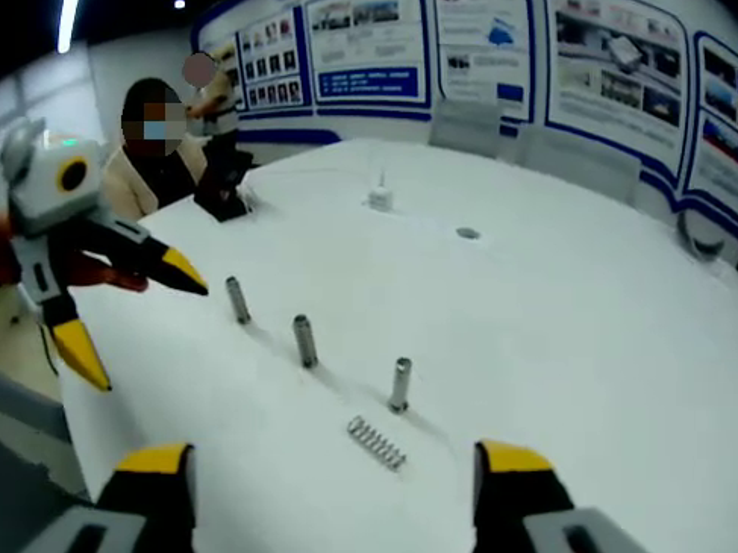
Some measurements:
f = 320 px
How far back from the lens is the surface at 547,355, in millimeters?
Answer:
Roughly 289 mm.
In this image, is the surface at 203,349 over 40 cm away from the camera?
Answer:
No.
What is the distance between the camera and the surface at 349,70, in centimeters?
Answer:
225.4 cm from the camera.
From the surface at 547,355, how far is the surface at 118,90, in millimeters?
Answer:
Around 4952 mm, point to point.
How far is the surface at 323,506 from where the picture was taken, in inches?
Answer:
The camera is 7.0 in from the surface at 323,506.
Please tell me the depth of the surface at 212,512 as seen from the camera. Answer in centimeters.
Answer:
Estimated at 16.3 cm.
